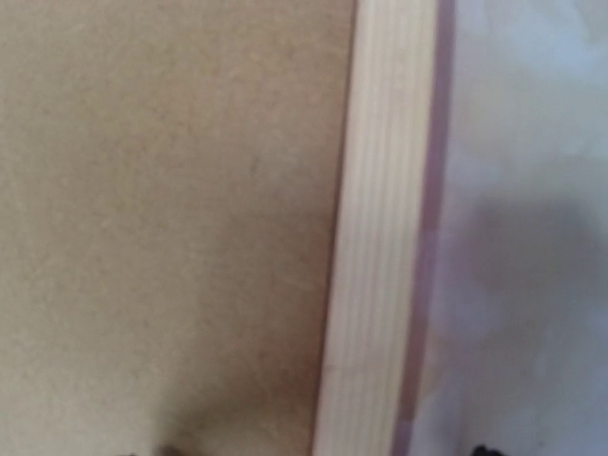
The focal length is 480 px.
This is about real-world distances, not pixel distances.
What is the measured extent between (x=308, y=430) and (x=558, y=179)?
7.3cm

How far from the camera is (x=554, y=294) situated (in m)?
0.089

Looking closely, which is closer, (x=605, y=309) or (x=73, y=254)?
(x=605, y=309)

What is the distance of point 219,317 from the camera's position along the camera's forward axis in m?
0.102

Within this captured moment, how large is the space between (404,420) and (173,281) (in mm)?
58

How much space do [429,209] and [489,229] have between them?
1.3 centimetres

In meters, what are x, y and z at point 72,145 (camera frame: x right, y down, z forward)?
(-0.054, -0.020, 0.108)

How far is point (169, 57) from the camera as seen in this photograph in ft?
0.336

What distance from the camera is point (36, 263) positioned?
0.111 metres

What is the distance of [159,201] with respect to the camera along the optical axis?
0.103 m

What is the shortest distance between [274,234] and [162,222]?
25 millimetres

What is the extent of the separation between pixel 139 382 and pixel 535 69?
0.358 ft

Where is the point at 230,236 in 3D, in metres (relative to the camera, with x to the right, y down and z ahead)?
(-0.014, 0.002, 0.101)

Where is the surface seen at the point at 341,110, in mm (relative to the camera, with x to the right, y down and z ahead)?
(8, -23, 95)

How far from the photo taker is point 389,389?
8.7cm

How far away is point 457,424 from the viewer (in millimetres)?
94

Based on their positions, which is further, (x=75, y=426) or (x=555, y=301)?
(x=75, y=426)

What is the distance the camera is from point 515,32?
3.56 inches

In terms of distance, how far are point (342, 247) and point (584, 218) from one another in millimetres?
48

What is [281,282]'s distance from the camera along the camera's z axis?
0.099m

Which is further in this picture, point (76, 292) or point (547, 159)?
point (76, 292)
